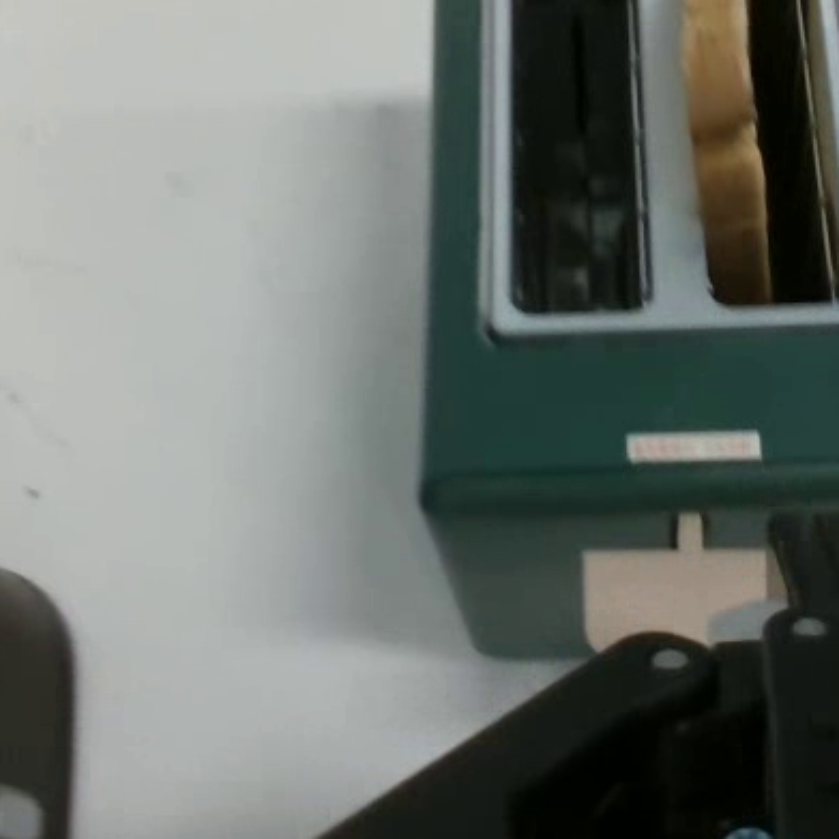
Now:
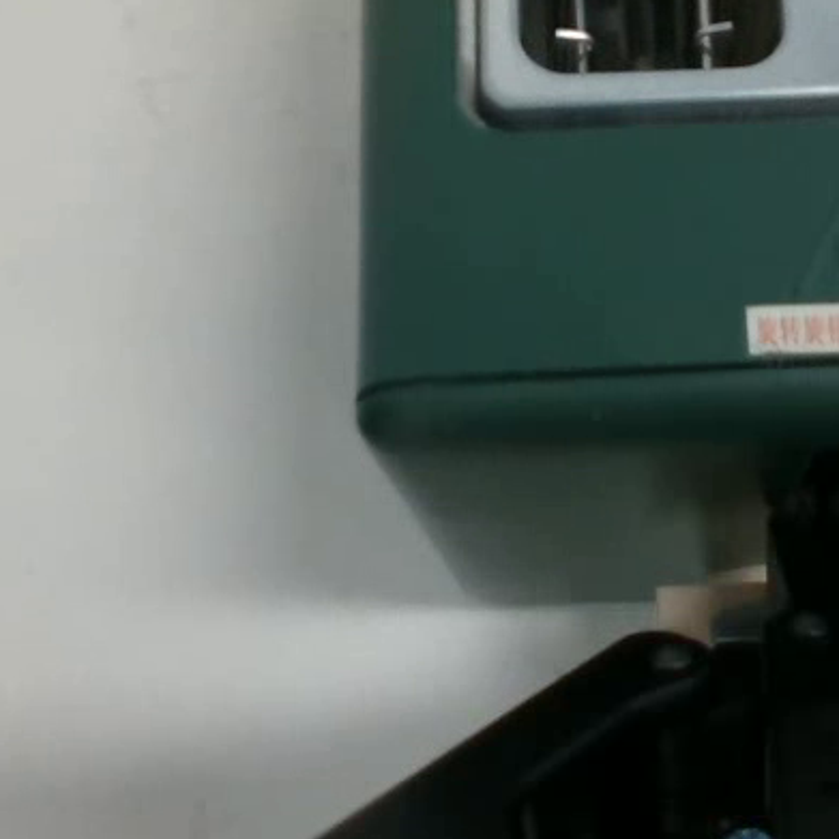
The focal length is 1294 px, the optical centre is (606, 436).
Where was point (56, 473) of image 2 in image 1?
[193, 555]
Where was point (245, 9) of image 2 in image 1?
[340, 233]
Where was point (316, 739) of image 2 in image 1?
[364, 747]
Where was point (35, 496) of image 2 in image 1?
[177, 571]
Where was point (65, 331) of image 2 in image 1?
[203, 456]
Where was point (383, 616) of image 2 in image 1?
[414, 664]
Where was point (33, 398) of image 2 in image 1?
[179, 502]
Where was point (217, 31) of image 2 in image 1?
[320, 248]
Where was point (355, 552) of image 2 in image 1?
[397, 618]
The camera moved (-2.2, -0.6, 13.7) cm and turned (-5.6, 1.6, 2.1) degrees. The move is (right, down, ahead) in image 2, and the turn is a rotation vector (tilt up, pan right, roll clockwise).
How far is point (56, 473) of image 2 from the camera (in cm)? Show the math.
In image 1: (193, 555)
Lens distortion: small
Without the rotation = (193, 555) rotated by (5.6, -1.6, -2.1) degrees = (157, 444)
Shift in x = 157 − 56 = 101 px
Pixels from centre = 157 − 606 = -449 px
Depth = (focal length × move right − pixels from centre × move ahead) ÷ shift = (1294 × (-2.2) − (-449) × 13.7) ÷ 101 = (-2846.8 − (-6151.3)) ÷ 101 = 3304.5 ÷ 101 = 32.7 cm
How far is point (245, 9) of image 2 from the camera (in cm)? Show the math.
In image 1: (340, 233)
Lens distortion: small
Without the rotation = (340, 233) rotated by (5.6, -1.6, -2.1) degrees = (286, 110)
Shift in y = 110 − 9 = 101 px
Pixels from centre = 110 − 436 = -326 px
Depth = (focal length × move down − pixels from centre × move ahead) ÷ shift = (1294 × (-0.6) − (-326) × 13.7) ÷ 101 = (-776.4 − (-4466.2)) ÷ 101 = 3689.8 ÷ 101 = 36.5 cm
